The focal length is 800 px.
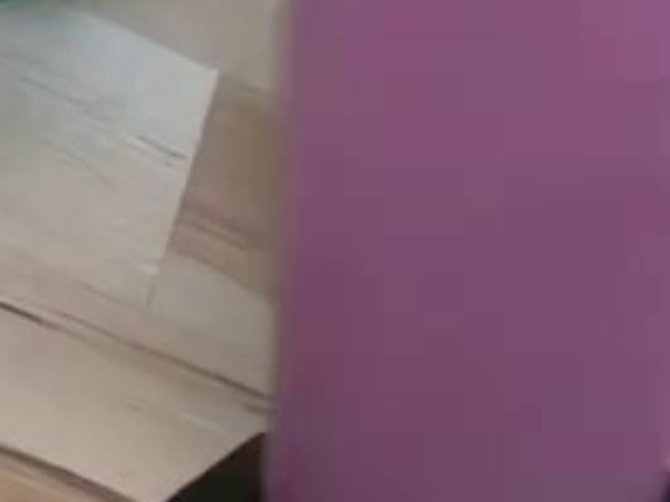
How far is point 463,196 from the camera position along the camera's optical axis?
2.48 inches

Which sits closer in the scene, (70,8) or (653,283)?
(653,283)

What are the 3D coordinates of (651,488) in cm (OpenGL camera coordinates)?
(3.0, -2.3, -7.4)

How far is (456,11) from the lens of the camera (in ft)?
0.189

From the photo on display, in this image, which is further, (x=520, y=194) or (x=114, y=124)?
(x=114, y=124)

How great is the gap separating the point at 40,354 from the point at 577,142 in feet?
0.401

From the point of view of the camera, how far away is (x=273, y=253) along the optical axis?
13.5 cm

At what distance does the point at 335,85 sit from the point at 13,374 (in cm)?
11.9

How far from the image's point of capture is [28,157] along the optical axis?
0.138 m

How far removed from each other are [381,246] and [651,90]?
0.076 feet

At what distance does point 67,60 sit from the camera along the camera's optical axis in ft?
0.429

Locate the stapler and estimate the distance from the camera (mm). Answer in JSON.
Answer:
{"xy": [545, 251], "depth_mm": 64}

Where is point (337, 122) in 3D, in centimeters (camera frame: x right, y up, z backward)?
(0.0, 1.0, -6.3)

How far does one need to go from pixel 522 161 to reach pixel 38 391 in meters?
0.124

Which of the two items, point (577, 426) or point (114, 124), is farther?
point (114, 124)

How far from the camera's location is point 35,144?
0.137 metres

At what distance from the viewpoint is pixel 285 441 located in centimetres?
7.6

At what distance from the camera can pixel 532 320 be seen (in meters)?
0.067
